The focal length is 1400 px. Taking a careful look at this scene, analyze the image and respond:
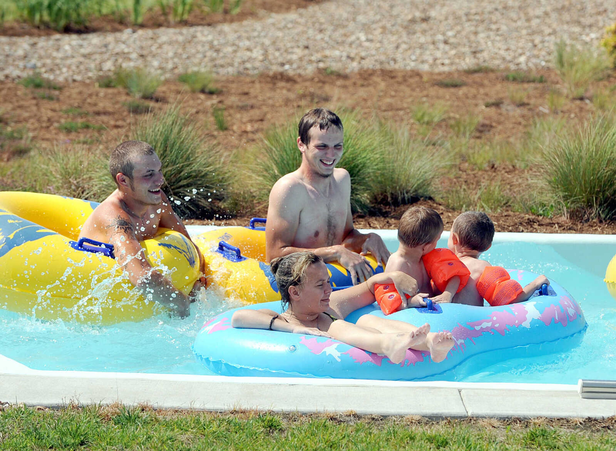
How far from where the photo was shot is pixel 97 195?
46.4 ft

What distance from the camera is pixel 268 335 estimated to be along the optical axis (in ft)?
24.5

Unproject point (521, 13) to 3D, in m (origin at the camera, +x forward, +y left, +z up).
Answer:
(40.00, -6.11, 6.05)

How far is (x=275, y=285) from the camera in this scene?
952cm

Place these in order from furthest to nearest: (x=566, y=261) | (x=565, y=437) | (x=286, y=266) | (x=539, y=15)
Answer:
(x=539, y=15) → (x=566, y=261) → (x=286, y=266) → (x=565, y=437)

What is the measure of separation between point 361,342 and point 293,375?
39cm

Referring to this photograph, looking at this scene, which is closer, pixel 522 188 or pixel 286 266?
pixel 286 266

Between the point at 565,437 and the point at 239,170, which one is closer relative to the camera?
the point at 565,437

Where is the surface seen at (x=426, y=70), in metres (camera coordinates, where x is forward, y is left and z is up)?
(30.83, -2.61, 3.41)

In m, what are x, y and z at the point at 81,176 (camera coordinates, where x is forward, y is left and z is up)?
(14.84, 2.40, 0.52)

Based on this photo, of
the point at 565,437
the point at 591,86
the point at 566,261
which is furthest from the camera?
the point at 591,86

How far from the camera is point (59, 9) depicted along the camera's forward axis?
34969 mm

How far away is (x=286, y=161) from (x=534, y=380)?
6545 millimetres

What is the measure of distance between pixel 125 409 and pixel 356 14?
36543mm

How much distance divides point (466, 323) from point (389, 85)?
790 inches

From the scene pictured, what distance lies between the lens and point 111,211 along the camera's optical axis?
9.20 metres

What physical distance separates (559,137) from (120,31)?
22543 millimetres

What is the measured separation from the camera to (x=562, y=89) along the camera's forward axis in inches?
1021

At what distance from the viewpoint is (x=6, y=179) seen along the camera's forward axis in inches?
628

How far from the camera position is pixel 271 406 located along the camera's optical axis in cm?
612

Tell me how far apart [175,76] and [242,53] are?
4.98 m

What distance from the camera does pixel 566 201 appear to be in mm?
13906

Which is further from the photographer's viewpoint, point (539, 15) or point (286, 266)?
point (539, 15)
